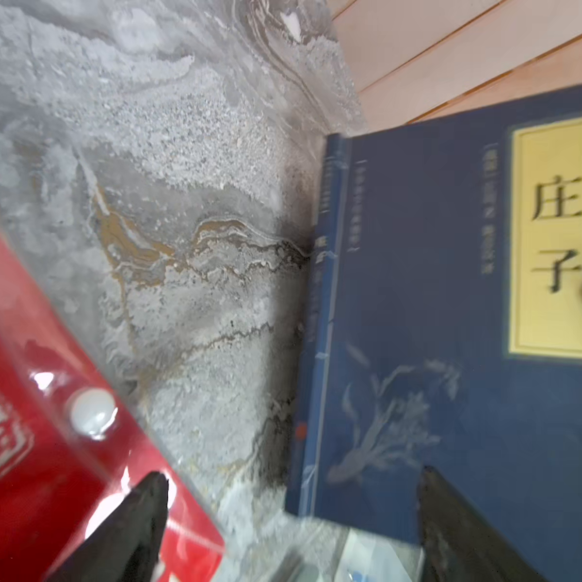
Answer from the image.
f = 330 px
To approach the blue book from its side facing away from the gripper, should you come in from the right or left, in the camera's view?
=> right
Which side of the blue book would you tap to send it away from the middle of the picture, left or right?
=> left
